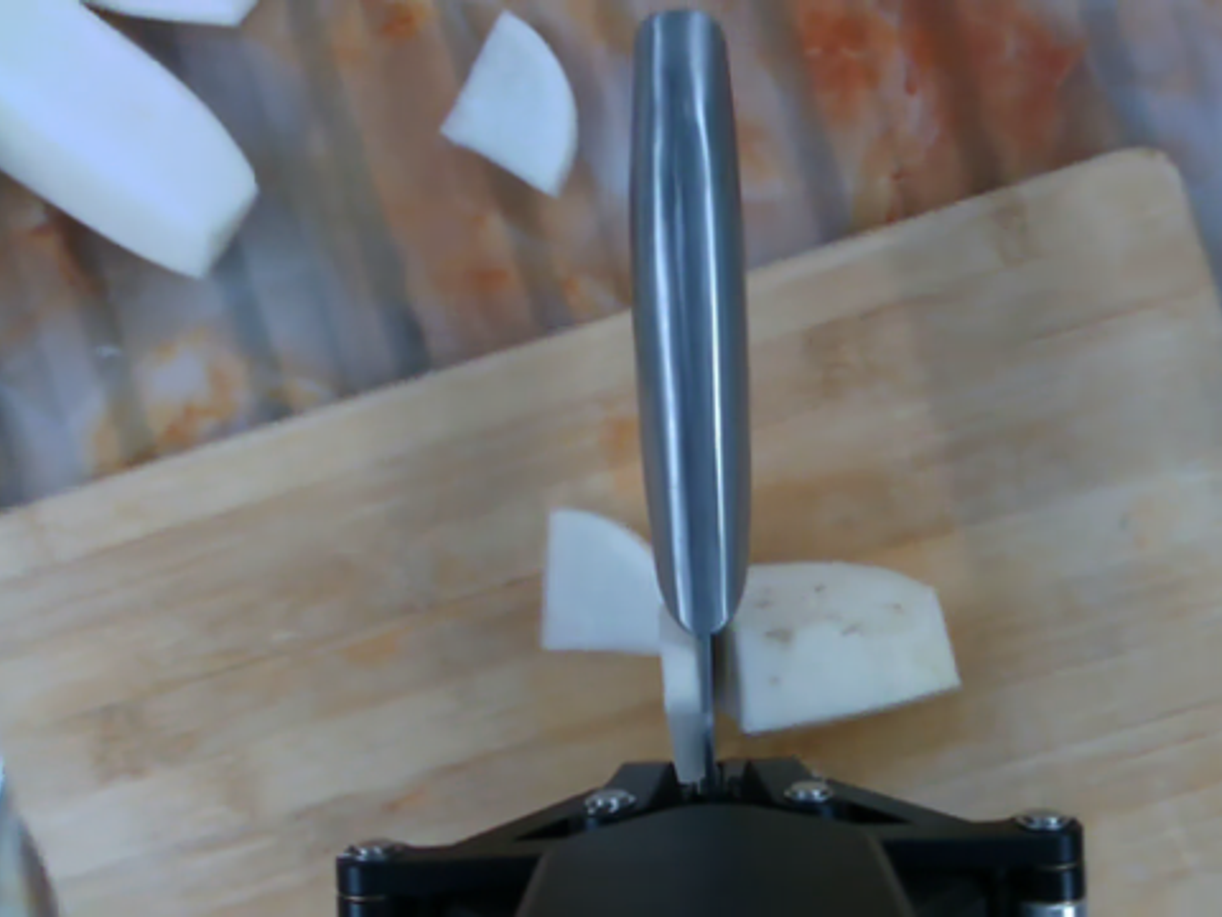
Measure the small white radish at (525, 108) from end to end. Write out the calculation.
Real size ≈ 3.2 cm
Opposite edges: (498, 164), (553, 54)
Size in the image = √((553 − 498)² + (164 − 54)²) = 123 px
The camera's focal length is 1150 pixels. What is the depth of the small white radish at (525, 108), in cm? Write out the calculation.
Depth = focal length × real size ÷ size in the image = 1150 × 3.2 ÷ 123 = 29.9 cm
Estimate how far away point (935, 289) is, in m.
0.288
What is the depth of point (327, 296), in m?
0.314
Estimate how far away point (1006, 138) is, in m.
0.301
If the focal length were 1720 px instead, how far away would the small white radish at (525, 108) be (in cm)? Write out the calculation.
Depth = focal length × real size ÷ size in the image = 1720 × 3.2 ÷ 123 = 44.7 cm
